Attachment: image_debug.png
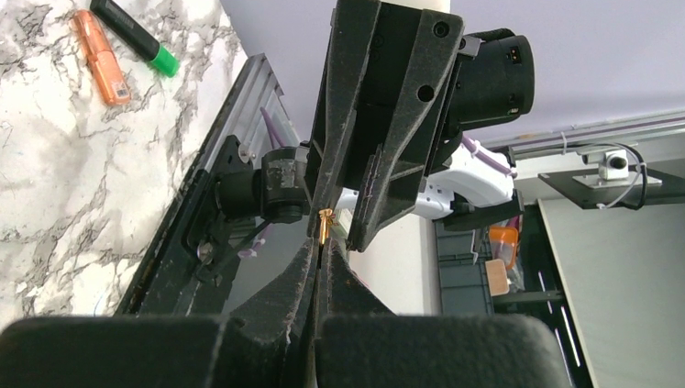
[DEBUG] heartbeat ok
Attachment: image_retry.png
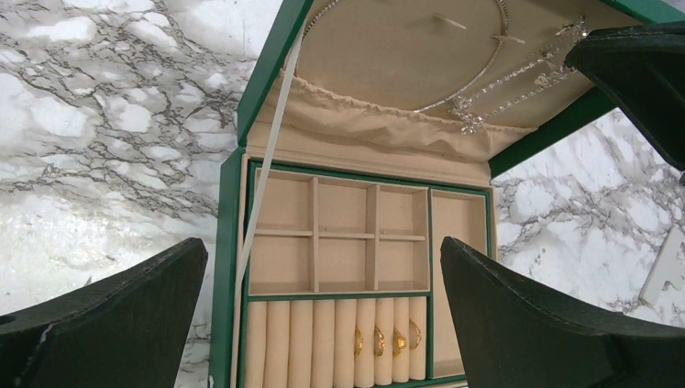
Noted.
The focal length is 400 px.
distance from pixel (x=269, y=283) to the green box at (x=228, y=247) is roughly 1.4 inches
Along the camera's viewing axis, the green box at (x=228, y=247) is 10.1 inches out.
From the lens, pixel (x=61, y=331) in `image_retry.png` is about 2.8 inches away.
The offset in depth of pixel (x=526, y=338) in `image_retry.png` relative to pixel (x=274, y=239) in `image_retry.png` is -7.5 inches.
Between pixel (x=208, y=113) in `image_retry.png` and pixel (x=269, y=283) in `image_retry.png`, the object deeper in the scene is pixel (x=208, y=113) in `image_retry.png`.
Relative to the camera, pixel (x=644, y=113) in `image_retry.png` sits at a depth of 7.9 inches.
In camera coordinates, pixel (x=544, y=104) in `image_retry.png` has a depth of 11.1 inches.
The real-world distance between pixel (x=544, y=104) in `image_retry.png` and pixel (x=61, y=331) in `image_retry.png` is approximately 11.9 inches.
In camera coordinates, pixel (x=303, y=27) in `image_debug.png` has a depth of 26.6 inches.
